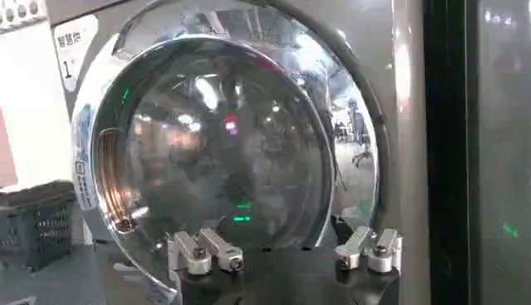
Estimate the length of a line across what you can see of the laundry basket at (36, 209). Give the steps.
Actual span ~ 43.3 cm
Opposite edges: (37, 186), (37, 269)
Span in the image = 269 - 186 = 83 px
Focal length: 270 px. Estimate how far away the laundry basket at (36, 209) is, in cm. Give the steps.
Distance from the camera = focal length * actual span / span in the image = 270 * 43.3 / 83 = 140.9 cm
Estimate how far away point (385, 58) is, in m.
0.382
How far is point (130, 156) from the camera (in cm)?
54.4
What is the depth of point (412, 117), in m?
0.399
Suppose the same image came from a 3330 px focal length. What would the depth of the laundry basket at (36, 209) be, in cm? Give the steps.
Distance from the camera = focal length * actual span / span in the image = 3330 * 43.3 / 83 = 1737.2 cm
